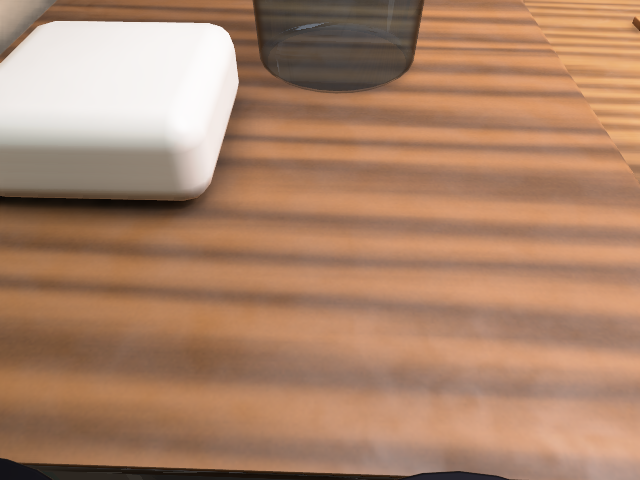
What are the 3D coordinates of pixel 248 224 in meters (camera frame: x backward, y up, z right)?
(-0.502, 0.015, -0.069)

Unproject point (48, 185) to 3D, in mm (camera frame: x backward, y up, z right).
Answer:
(-493, 52, -258)

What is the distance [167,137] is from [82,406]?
0.751 ft

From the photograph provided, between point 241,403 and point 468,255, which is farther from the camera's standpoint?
point 468,255

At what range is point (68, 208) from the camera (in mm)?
518

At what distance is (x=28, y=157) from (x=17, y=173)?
2.6cm

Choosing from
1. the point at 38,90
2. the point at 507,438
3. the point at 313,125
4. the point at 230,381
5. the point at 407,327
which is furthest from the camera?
the point at 313,125

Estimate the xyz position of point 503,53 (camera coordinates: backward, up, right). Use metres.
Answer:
(-0.762, 0.274, 0.270)

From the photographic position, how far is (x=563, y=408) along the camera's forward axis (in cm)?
36.7

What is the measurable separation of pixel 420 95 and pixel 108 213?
41.0cm

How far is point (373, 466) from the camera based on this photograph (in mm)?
339

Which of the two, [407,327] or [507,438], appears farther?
[407,327]

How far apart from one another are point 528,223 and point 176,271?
335 millimetres

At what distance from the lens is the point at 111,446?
1.142ft

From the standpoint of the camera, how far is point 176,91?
48.5 centimetres

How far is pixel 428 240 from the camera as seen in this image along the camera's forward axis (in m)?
0.487

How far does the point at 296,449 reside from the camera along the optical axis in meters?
0.347

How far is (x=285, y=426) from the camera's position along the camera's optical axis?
358 millimetres

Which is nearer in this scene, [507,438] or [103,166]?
[507,438]

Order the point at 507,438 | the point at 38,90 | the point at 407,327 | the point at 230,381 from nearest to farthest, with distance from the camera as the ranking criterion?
the point at 507,438, the point at 230,381, the point at 407,327, the point at 38,90

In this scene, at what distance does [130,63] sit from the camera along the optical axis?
52.4 cm

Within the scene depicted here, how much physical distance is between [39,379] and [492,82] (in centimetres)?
62.8

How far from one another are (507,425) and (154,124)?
1.218 feet
